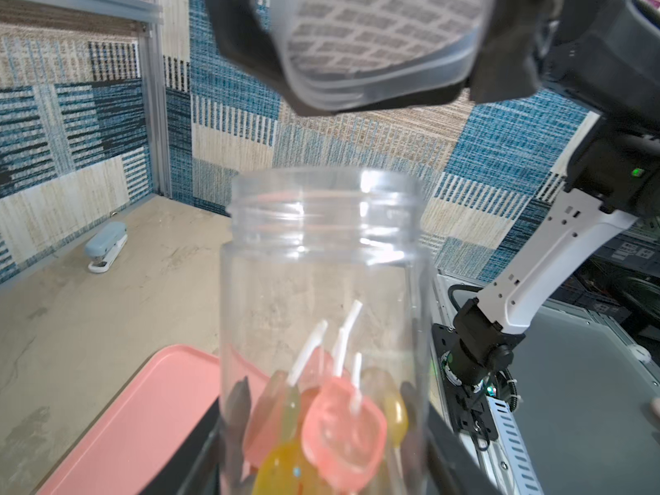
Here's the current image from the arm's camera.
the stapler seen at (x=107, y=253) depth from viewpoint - 49 centimetres.
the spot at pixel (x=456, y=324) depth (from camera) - 45 centimetres.
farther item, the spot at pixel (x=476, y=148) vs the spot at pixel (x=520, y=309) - The spot at pixel (x=476, y=148).
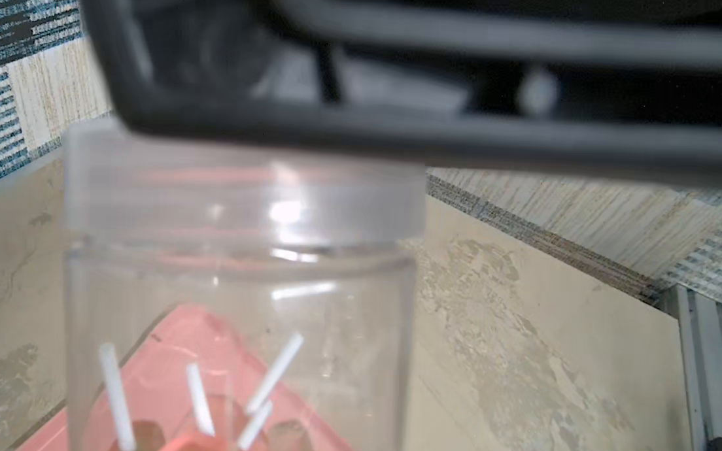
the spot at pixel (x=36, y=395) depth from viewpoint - 29 centimetres.
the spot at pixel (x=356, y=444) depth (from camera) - 37 centimetres.
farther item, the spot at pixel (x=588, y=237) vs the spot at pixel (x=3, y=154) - The spot at pixel (x=588, y=237).
